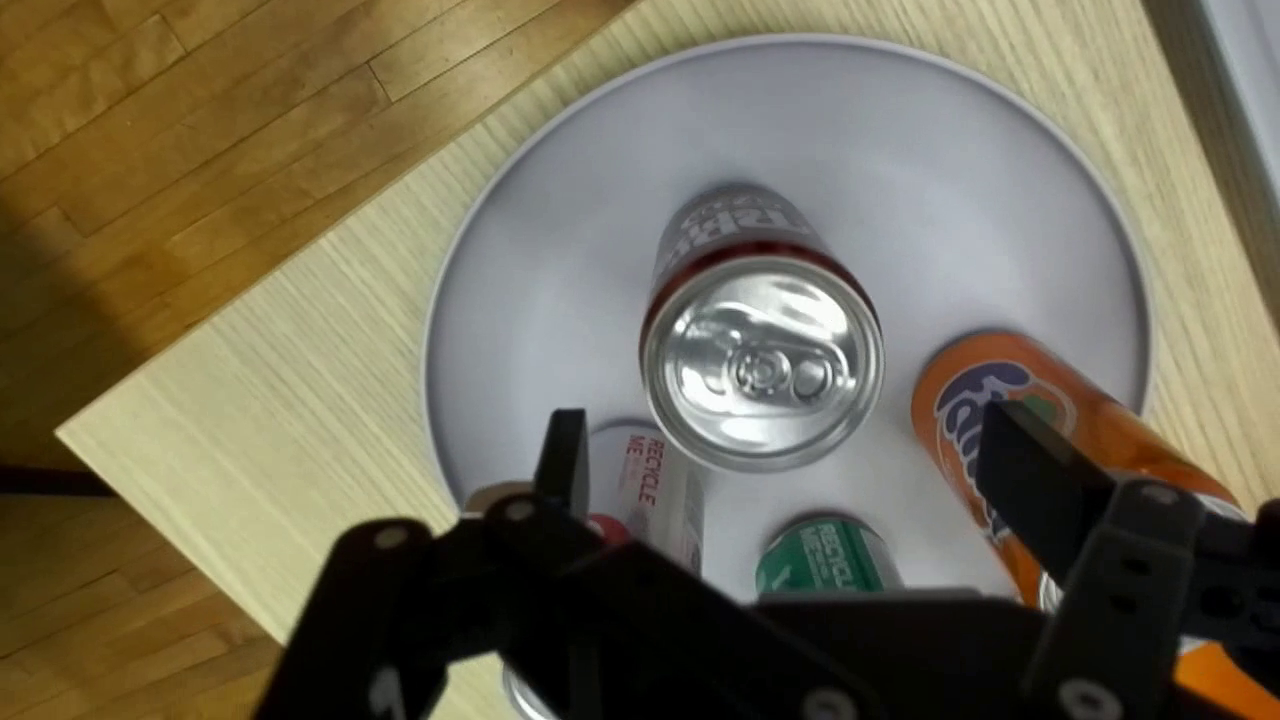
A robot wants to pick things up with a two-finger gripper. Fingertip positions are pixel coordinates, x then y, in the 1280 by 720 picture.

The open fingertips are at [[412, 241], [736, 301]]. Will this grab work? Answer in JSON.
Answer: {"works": false, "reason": "finger_hits_object"}

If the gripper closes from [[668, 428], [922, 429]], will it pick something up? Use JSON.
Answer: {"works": false, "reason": "slips"}

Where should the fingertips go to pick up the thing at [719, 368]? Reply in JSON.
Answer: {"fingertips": [[611, 352], [906, 295]]}

